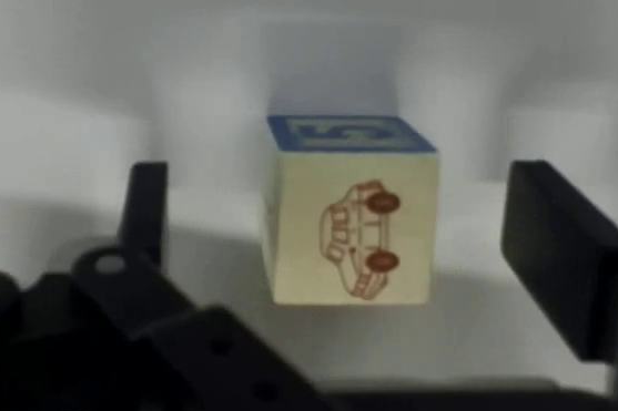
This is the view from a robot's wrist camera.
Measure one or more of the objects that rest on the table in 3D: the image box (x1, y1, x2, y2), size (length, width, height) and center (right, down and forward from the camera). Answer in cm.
wooden toy block: [263, 115, 439, 305]; [3.2, 3.0, 2.6]; [0.6, -0.2, 16.5] cm

